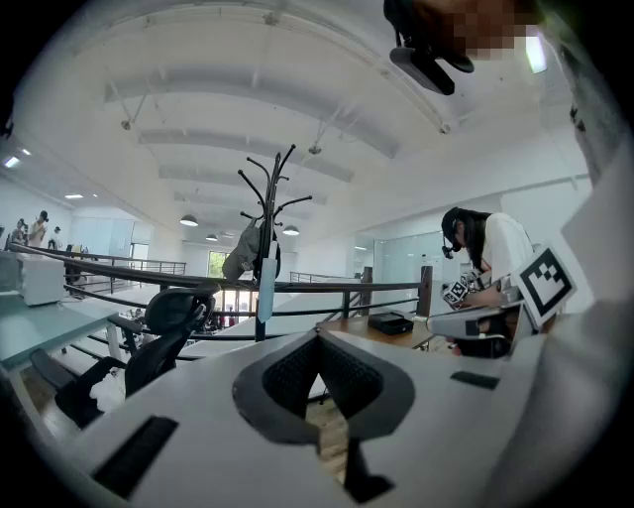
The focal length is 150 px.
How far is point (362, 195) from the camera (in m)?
3.553
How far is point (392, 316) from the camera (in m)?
1.103
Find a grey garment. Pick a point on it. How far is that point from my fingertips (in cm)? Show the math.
Where the fingertips would meet: at (327, 324), depth: about 11.0 cm
Grey garment: at (241, 260), depth: about 61.7 cm
Forward = object depth - fingertip depth = 61.7 - 11.0 = 50.7 cm
Right of the fingertips: about -34.0 cm
Down from the fingertips: about -3.4 cm
Straight-line distance = sqrt(forward^2 + right^2 + down^2) = sqrt(50.7^2 + (-34.0)^2 + (-3.4)^2) = 61.1 cm
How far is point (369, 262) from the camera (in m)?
4.636
